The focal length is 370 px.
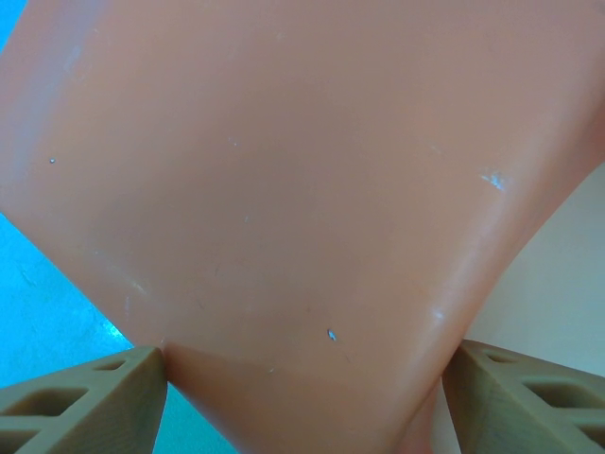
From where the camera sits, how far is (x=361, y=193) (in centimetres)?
8.3

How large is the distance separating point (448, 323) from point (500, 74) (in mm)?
53

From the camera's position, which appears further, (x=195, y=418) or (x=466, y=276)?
(x=195, y=418)

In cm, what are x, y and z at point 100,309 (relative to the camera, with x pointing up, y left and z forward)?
(-2.5, 5.8, 10.7)

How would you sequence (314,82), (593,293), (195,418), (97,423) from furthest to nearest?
(195,418) → (593,293) → (314,82) → (97,423)

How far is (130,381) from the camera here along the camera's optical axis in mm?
77

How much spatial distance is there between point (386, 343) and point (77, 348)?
0.190 metres

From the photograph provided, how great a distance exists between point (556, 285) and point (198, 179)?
0.123 meters

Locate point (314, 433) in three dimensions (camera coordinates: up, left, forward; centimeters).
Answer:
(-4.4, -0.3, 7.8)

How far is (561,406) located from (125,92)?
13.5 centimetres

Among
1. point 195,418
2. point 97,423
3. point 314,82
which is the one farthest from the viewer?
point 195,418

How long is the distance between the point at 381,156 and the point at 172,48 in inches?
2.77

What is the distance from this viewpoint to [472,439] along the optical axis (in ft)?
0.263

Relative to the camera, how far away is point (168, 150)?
0.337ft

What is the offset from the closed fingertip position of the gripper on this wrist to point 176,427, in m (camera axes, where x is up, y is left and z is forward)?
(-0.058, 0.057, 0.073)

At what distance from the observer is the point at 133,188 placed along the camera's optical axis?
105mm

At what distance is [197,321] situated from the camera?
0.303 feet

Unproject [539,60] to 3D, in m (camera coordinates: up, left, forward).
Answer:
(0.033, -0.049, 0.074)

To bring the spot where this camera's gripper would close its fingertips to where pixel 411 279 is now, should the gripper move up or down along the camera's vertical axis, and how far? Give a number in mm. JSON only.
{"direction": "up", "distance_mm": 23}

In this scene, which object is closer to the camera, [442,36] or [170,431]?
[442,36]

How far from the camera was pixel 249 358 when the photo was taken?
0.281 feet

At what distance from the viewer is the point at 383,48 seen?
0.085 meters

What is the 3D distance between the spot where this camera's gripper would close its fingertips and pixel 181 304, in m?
0.034

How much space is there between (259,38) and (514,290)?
11.7 cm

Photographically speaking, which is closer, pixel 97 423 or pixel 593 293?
pixel 97 423

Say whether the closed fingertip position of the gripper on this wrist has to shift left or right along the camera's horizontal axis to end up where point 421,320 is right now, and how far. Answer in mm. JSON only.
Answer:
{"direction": "right", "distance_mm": 24}

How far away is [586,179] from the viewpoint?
126mm
